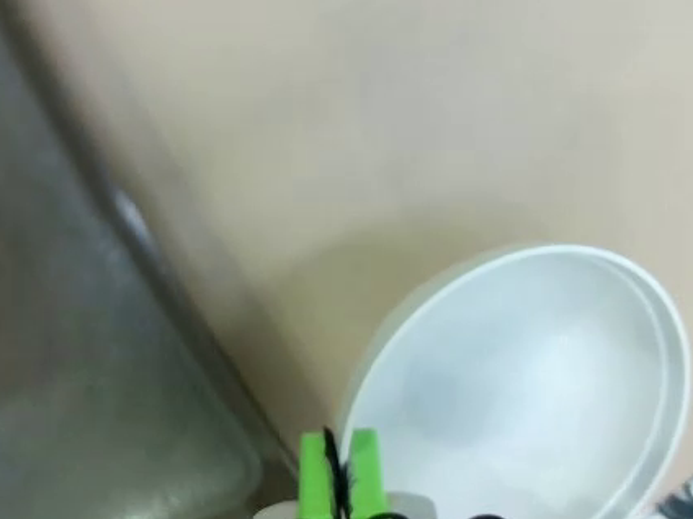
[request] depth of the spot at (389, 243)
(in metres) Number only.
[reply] 0.248
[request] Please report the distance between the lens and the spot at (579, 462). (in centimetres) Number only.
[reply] 18.0
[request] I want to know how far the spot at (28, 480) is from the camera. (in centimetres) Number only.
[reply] 22.9
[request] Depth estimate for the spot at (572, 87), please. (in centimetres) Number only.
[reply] 24.5
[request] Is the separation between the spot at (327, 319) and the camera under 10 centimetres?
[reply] No
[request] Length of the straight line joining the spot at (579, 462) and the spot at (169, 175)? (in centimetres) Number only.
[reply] 18.1
